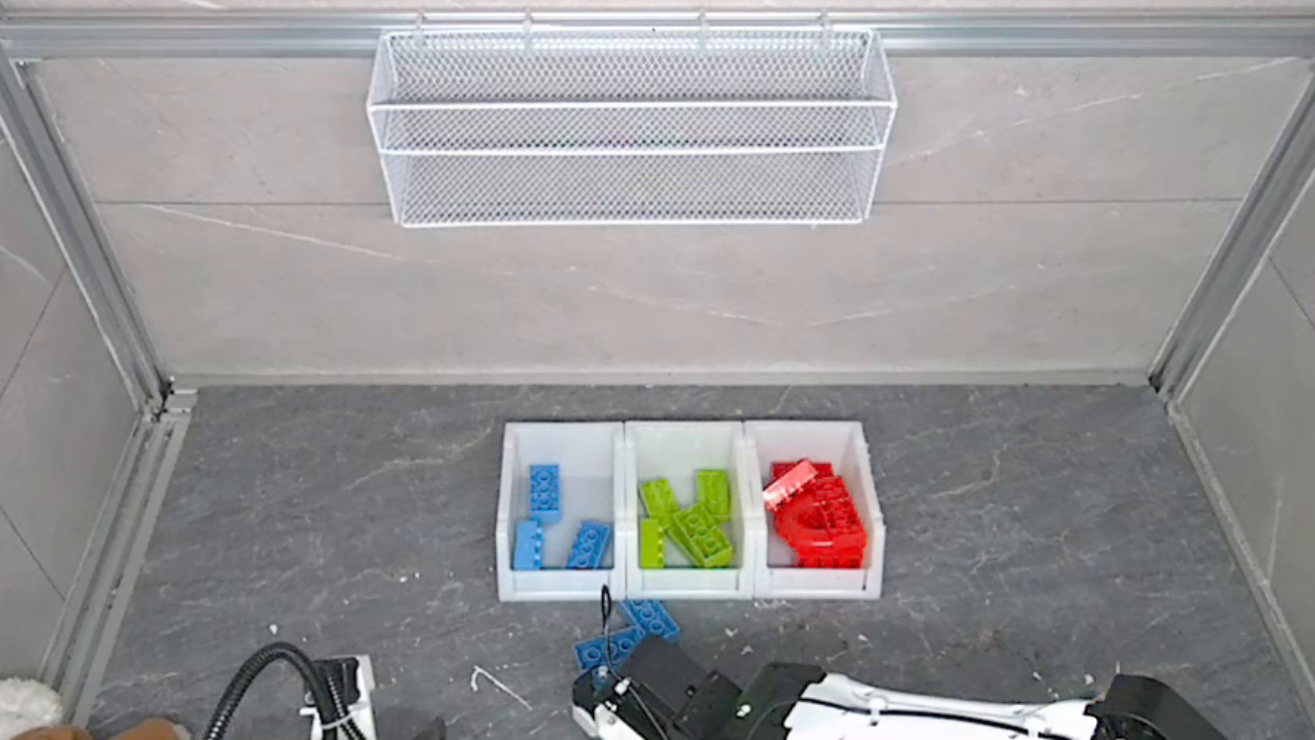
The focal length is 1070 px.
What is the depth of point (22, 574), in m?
1.021
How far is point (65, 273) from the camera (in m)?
1.099
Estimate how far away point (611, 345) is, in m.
1.243
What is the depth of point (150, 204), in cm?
108.4
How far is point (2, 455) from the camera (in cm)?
97.8
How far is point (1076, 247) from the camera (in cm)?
112.9
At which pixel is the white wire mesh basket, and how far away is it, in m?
(746, 140), 0.900 m
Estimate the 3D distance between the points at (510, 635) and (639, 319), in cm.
40.1
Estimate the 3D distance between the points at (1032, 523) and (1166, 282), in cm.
31.8
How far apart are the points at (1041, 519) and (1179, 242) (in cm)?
32.8
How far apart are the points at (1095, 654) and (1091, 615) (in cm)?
4.2
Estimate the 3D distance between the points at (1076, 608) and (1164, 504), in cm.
18.5
